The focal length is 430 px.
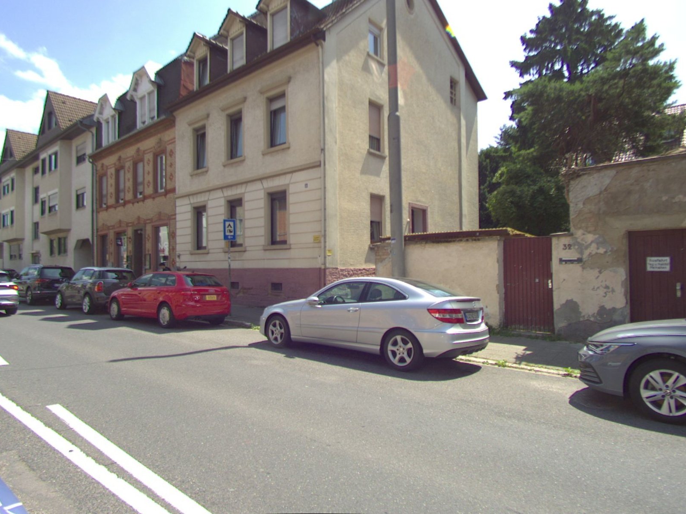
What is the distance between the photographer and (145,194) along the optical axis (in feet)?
66.5

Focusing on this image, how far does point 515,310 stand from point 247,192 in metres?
9.76

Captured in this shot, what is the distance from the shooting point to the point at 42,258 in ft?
101

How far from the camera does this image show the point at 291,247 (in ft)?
45.1

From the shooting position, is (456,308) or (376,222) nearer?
(456,308)

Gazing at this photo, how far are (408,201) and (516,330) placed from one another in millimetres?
8206

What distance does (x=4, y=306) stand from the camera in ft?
38.5

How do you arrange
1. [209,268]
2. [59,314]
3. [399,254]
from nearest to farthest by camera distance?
1. [399,254]
2. [59,314]
3. [209,268]

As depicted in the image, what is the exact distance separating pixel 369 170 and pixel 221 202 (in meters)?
5.84

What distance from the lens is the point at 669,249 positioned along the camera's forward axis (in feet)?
25.7

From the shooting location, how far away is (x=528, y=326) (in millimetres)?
9445

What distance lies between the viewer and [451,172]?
1986cm

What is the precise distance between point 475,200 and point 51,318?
19.2 m

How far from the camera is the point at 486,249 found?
380 inches

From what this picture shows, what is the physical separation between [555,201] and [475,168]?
560cm

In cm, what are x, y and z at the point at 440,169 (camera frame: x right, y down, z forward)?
(429, -374, 1910)

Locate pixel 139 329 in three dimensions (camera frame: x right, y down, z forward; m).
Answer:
(-5.19, 1.79, 10.64)

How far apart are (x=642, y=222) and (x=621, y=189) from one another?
0.67 meters

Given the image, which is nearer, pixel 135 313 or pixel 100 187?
pixel 135 313

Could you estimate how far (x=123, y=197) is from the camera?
21.9 metres

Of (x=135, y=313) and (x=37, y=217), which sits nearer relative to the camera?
(x=135, y=313)

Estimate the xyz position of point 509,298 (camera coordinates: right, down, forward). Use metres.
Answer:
(3.65, 0.89, 9.68)

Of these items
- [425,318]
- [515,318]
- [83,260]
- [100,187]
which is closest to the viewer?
[425,318]
